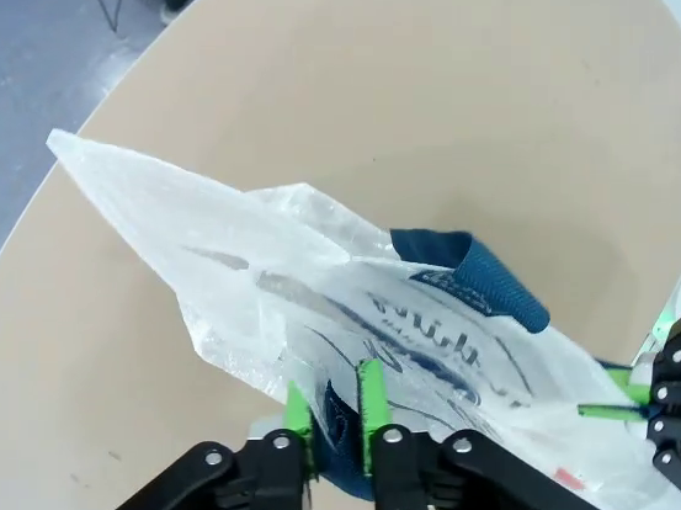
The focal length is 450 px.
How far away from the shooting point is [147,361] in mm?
346

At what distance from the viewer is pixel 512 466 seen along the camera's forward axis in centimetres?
8.4

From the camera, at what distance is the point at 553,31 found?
0.39m

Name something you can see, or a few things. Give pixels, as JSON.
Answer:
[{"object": "bag", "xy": [330, 325]}]

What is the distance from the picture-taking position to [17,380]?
1.056 feet

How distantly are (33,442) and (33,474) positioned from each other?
4.0 centimetres

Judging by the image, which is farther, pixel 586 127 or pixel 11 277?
pixel 586 127

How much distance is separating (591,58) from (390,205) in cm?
29.3

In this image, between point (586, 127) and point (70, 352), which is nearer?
point (70, 352)

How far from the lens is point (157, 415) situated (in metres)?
0.35

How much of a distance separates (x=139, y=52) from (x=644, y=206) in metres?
1.27

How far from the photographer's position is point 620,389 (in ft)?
0.57

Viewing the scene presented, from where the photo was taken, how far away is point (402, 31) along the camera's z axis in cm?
36.0

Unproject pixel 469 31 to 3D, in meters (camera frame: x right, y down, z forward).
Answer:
(0.120, -0.211, 0.372)

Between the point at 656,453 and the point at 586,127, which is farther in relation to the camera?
the point at 586,127

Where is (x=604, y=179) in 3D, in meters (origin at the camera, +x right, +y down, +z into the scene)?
(0.285, -0.084, 0.422)

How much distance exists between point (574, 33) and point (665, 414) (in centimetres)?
41.0

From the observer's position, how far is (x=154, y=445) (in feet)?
1.16
